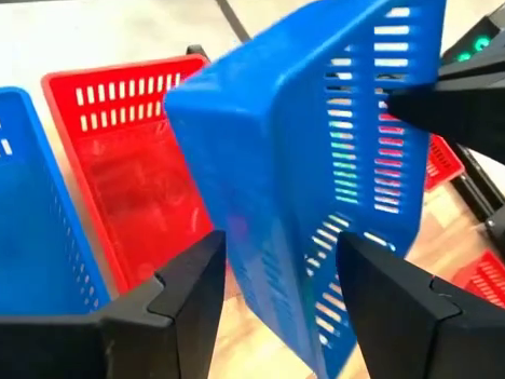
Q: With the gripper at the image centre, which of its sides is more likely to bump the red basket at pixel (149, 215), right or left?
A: left
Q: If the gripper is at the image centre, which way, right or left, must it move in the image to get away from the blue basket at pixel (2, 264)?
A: right
